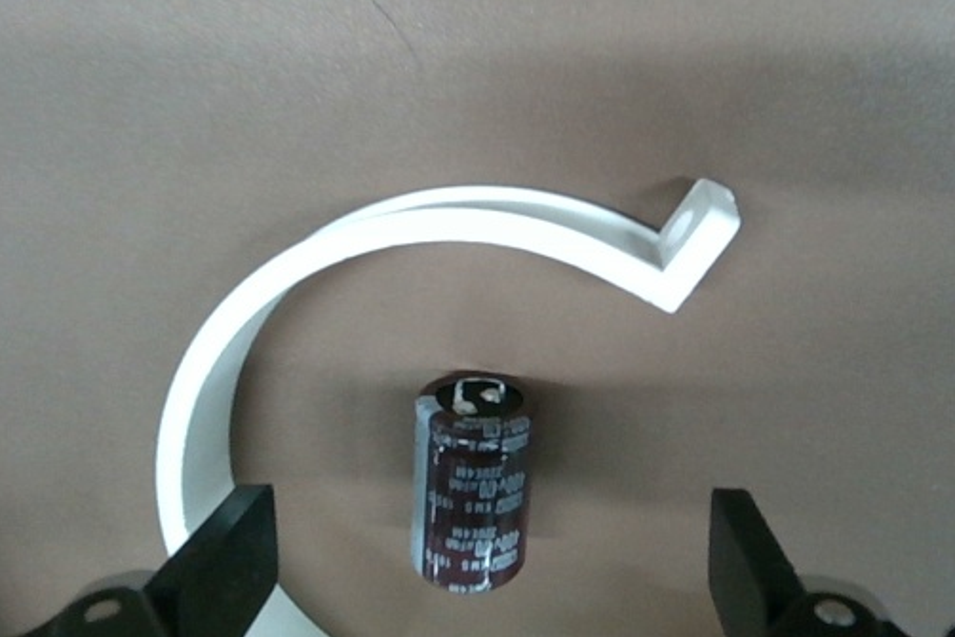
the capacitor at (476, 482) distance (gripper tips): 1.1 cm
